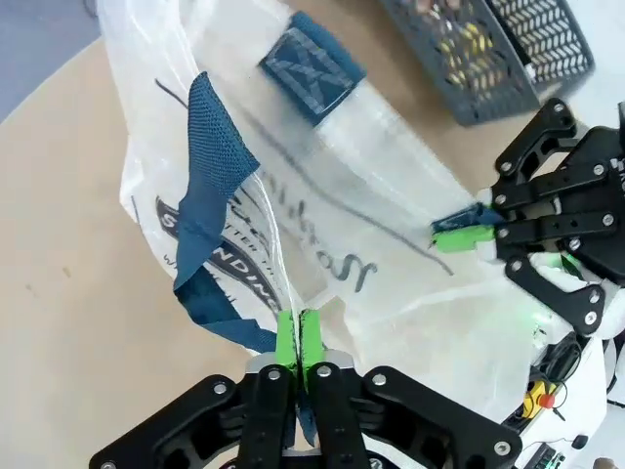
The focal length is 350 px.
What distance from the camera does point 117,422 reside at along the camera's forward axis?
35.8 centimetres

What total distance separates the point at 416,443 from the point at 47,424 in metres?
0.484

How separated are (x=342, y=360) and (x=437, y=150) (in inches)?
15.79

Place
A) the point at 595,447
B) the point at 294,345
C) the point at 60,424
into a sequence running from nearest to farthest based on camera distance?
the point at 294,345
the point at 60,424
the point at 595,447

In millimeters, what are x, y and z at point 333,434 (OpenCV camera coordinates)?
(3, 45, 79)

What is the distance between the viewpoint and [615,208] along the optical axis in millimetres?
120

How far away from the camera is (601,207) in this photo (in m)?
0.128

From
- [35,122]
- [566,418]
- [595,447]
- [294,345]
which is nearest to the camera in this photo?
[294,345]

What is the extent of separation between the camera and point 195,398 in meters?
0.094

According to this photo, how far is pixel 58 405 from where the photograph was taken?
1.080 feet

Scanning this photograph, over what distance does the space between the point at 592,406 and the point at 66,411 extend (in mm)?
1455

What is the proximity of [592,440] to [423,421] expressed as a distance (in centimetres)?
158.4

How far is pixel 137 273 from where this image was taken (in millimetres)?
350

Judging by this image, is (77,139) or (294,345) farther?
(77,139)

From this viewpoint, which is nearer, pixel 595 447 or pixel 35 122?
pixel 35 122

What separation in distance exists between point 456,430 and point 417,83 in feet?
1.476

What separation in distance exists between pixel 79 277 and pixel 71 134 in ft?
0.522

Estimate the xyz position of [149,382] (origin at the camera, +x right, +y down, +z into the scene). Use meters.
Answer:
(-0.202, 0.156, 0.367)

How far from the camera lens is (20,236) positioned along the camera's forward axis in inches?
11.71

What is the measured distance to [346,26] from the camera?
382 mm

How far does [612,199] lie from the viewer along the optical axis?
0.398 ft

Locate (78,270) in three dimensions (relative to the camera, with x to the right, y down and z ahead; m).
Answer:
(-0.266, 0.020, 0.327)

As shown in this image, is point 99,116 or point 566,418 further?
point 566,418
